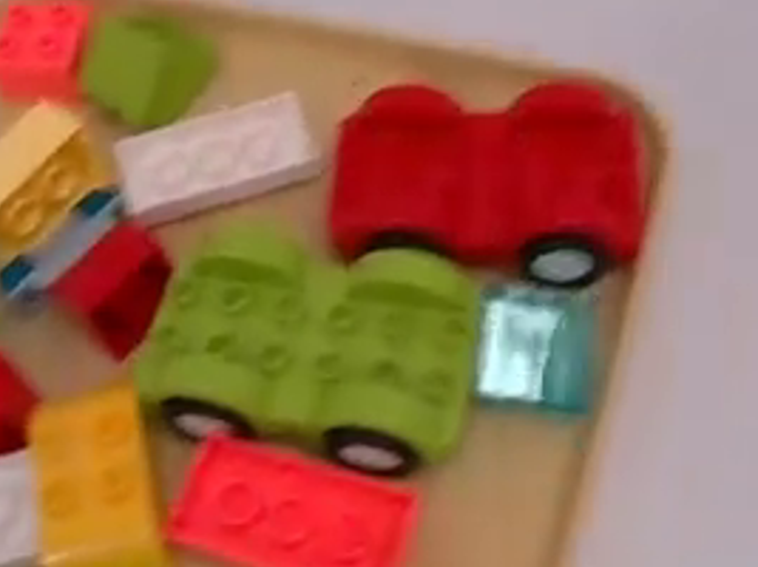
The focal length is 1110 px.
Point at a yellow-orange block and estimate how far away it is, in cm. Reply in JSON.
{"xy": [32, 174], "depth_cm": 35.6}
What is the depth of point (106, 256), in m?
0.34
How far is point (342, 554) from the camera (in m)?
0.30
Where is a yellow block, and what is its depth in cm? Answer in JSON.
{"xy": [97, 489], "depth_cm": 30.3}
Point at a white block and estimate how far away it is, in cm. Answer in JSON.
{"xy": [222, 160], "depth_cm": 36.9}
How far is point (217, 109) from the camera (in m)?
0.40
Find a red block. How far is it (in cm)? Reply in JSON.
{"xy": [299, 514], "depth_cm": 30.1}
